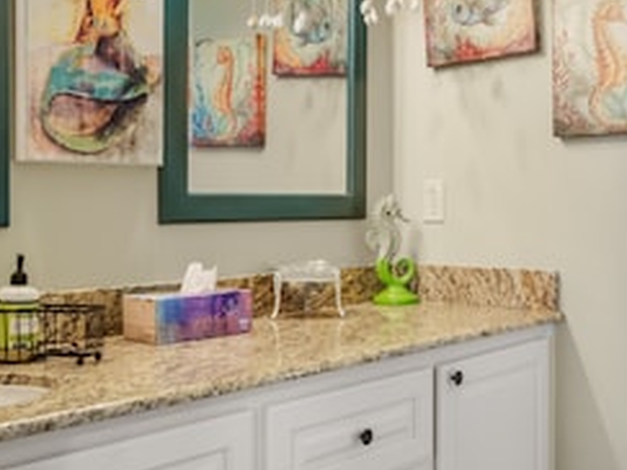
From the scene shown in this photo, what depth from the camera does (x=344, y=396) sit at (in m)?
1.77

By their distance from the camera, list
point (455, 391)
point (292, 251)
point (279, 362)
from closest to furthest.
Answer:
point (279, 362)
point (455, 391)
point (292, 251)

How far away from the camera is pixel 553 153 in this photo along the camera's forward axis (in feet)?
7.66

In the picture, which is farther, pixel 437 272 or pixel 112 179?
pixel 437 272

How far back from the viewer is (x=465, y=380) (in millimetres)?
2049

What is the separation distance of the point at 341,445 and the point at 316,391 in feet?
0.44

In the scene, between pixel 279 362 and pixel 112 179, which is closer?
pixel 279 362

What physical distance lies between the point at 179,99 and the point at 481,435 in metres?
1.06

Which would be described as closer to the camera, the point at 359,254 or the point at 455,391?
the point at 455,391

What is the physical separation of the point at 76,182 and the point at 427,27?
1.09 m

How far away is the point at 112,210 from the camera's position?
2.14 m

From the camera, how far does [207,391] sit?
5.01ft

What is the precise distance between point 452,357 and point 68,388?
826 millimetres

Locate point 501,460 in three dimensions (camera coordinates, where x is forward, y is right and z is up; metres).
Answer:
(2.16, 0.46, -0.55)

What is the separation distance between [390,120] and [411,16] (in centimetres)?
31

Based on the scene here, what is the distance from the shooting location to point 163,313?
1963 millimetres

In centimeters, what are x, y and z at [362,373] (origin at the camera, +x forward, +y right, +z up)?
(181, 10, -27)

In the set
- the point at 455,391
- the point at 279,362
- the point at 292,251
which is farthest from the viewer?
the point at 292,251

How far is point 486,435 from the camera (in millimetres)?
2118

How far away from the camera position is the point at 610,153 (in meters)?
2.22

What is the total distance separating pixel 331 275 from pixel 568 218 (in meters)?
0.64

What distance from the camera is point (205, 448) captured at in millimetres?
1556

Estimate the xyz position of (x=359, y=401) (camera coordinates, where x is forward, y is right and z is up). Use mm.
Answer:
(1805, 97, -327)
